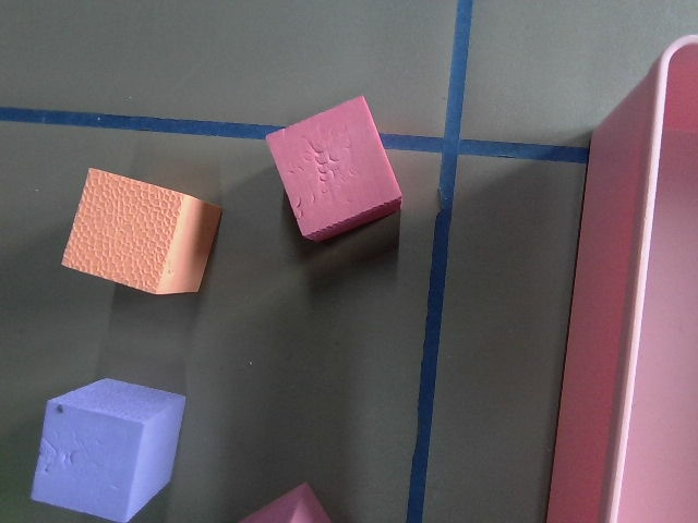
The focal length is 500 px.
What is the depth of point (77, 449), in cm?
29.0
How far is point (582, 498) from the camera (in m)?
0.260
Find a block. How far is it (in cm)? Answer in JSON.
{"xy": [110, 436], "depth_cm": 28.9}
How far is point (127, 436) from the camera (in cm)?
28.9
